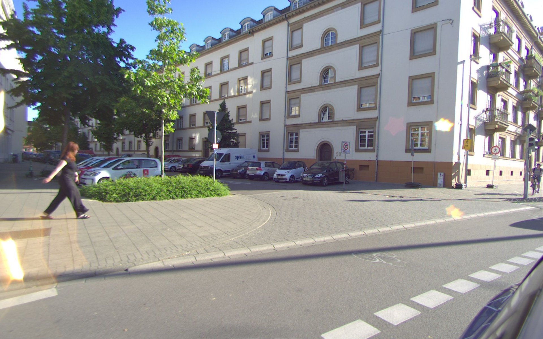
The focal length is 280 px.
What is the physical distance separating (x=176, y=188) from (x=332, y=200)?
596 cm

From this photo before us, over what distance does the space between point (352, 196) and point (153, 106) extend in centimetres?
978

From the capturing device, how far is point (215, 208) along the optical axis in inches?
338

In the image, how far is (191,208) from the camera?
8.24 metres

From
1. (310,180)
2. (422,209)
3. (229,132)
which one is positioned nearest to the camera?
(422,209)

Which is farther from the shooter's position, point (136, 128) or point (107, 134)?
point (107, 134)

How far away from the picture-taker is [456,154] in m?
18.0

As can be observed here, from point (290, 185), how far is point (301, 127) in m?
9.87

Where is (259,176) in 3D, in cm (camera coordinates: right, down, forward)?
(-62, 73, 2110)

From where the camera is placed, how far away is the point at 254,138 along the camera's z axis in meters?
30.5

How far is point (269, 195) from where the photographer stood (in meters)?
11.9

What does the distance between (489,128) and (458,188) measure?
8.89m

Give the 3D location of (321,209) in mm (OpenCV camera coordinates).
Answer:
(1753, 1349, 9135)

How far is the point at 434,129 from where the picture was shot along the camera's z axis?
18.6 m

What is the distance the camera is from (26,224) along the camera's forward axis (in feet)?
19.3

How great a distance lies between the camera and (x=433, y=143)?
18669mm

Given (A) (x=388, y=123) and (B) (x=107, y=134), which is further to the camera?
(B) (x=107, y=134)

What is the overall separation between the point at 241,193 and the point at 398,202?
642 centimetres

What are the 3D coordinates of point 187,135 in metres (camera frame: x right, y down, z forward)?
(-11.67, -4.27, 40.56)

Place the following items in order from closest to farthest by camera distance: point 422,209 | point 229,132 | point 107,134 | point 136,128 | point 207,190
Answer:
point 422,209
point 207,190
point 229,132
point 136,128
point 107,134

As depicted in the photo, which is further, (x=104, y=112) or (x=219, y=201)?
(x=104, y=112)

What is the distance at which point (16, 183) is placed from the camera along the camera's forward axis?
517 inches

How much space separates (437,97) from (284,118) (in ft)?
43.1
